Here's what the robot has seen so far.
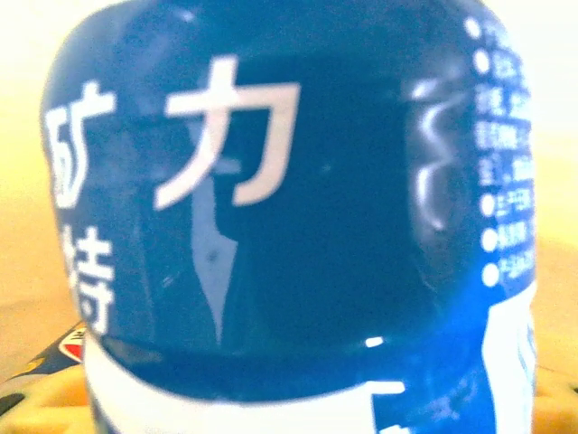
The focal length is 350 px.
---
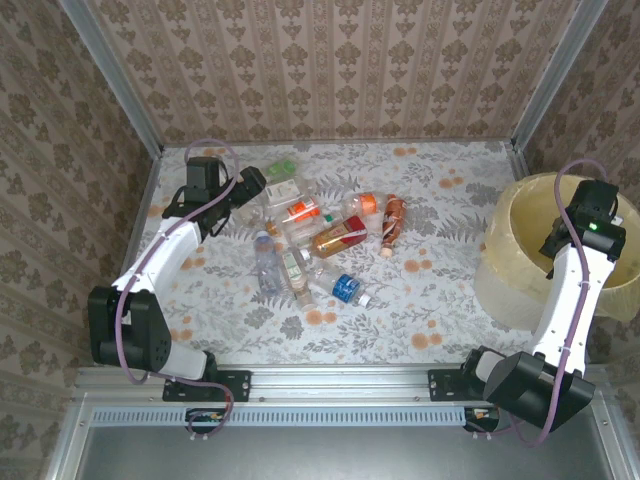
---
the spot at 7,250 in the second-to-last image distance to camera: 28.2 centimetres
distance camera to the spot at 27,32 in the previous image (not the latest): 30.2 centimetres
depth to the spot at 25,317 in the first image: 27.5 centimetres
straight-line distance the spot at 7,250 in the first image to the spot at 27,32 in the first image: 18.8 centimetres
